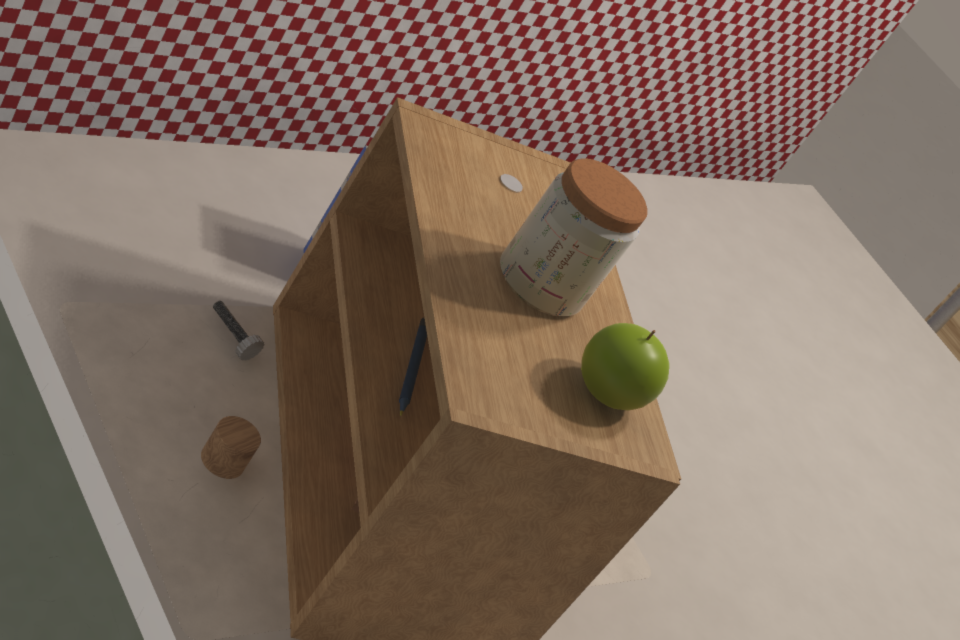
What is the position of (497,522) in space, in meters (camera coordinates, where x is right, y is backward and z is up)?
(0.014, -1.207, -0.164)

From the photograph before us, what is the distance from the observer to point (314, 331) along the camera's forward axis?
1560mm

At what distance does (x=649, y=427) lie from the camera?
1241mm

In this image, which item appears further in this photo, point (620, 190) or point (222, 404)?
point (222, 404)

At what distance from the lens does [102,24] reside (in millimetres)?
1614

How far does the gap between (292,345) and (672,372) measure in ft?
1.854

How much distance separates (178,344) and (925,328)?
1337 millimetres

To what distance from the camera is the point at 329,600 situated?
1.248m

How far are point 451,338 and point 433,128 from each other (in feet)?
0.973

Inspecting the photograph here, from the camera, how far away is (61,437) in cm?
96.3

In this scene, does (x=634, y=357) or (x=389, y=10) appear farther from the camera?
(x=389, y=10)

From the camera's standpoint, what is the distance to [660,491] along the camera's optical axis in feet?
3.963

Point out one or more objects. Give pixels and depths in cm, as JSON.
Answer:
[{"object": "jar", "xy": [573, 237], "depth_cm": 122.8}, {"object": "bolt", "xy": [245, 341], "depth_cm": 147.8}]

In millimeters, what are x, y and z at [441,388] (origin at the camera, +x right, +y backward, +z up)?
(-30, -1148, -53)

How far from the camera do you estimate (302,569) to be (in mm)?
1319

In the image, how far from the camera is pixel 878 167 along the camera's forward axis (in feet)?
16.213

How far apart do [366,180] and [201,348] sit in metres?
0.234
